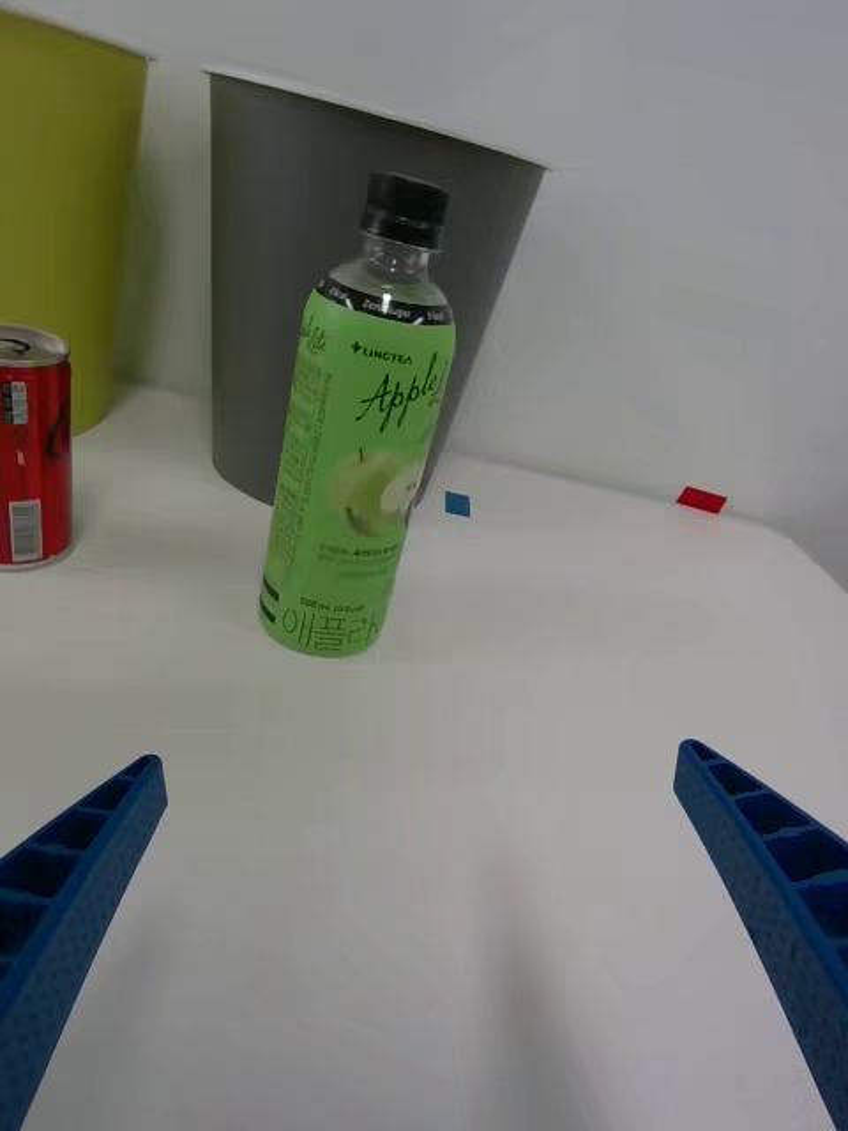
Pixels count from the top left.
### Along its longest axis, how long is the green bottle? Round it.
20 cm

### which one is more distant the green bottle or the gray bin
The gray bin

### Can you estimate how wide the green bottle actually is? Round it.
6 cm

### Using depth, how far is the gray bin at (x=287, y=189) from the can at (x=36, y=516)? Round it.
20 cm

